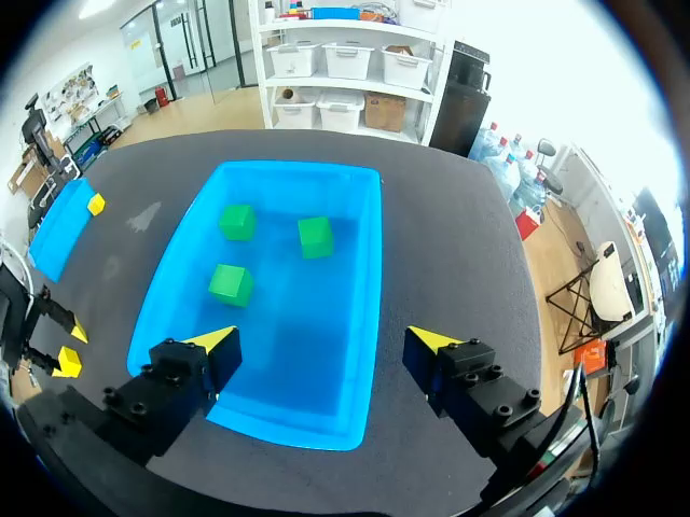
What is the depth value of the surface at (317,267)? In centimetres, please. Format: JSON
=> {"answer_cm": 22.6}
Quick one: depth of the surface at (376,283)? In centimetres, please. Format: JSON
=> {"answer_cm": 14.4}
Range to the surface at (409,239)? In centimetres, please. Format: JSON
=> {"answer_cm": 25.2}
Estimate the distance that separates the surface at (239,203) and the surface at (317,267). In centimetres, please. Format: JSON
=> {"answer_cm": 12.2}
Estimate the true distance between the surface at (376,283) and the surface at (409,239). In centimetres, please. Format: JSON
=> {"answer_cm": 12.8}
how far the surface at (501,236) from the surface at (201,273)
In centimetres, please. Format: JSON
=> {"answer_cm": 38.2}
